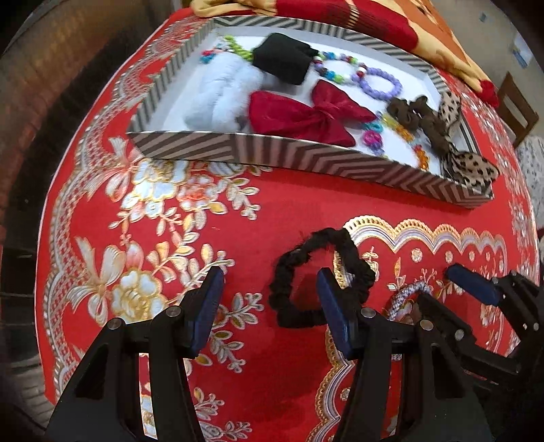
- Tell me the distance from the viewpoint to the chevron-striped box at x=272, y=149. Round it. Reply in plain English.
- The distance between the lens and the chevron-striped box at x=272, y=149 is 12 centimeters.
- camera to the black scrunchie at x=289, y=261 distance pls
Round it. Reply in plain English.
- The camera sees the black scrunchie at x=289, y=261 at a depth of 12 centimeters.
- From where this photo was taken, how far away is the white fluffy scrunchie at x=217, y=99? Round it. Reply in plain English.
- The white fluffy scrunchie at x=217, y=99 lies at roughly 12 centimeters from the camera.
